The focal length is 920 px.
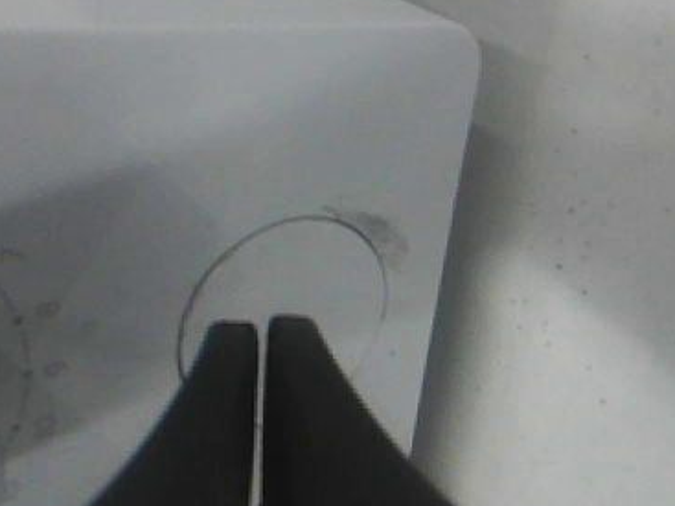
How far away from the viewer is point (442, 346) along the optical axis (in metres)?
0.183

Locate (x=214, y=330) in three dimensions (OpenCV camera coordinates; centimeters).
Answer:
(-1.5, 0.9, 11.3)

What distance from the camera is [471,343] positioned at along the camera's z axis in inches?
6.89

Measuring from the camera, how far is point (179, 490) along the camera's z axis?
80 mm

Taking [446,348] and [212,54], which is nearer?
[212,54]

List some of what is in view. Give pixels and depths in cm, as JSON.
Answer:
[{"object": "round button", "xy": [308, 254], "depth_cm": 13.7}]

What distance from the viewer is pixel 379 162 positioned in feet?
0.448

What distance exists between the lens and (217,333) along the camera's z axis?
0.112 metres

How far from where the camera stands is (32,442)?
0.414ft

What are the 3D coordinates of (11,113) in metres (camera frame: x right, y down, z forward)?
(-0.038, -0.016, 0.105)

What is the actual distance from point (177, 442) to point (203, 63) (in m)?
0.050

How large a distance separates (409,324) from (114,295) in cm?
5.2

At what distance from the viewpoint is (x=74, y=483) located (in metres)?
0.134

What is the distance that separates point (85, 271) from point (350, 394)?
0.041 m

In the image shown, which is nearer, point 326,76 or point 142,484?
point 142,484

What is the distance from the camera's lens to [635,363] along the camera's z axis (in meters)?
0.143
